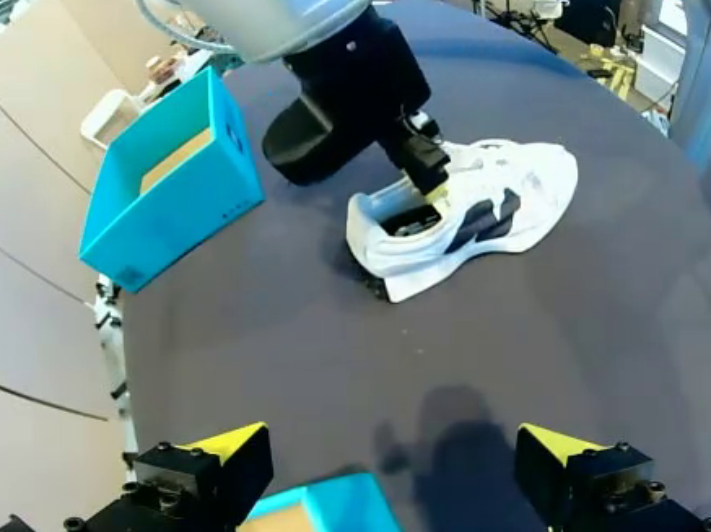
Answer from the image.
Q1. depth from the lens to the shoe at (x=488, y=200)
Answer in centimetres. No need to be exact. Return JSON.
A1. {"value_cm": 31}

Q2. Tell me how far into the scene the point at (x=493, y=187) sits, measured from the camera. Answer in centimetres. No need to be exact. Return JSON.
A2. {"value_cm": 31}

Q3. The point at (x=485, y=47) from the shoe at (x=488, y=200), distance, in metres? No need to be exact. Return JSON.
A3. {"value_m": 0.51}

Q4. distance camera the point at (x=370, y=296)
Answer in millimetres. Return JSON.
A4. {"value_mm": 388}

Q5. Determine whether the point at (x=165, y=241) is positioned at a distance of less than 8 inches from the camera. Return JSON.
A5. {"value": false}

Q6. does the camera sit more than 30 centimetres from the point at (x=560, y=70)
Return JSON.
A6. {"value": true}

